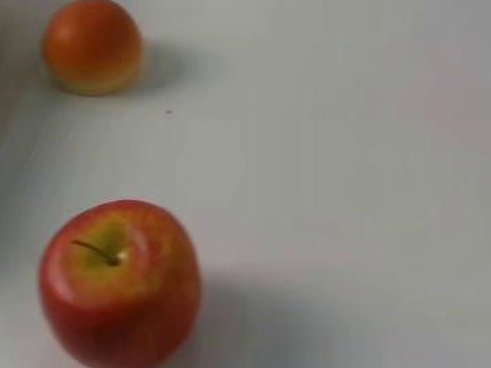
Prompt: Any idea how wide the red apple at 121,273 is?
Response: Measured across, the red apple at 121,273 comes to 7.4 cm.

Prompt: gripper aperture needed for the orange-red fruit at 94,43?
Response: To grasp the orange-red fruit at 94,43, the gripper must open about 6.3 cm.

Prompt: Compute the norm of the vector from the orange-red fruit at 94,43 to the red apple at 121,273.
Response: In the real scene, the orange-red fruit at 94,43 and the red apple at 121,273 are separated by 21.2 cm, point to point.

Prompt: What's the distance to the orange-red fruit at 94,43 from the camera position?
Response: The camera depth at the orange-red fruit at 94,43 is 53.2 cm.

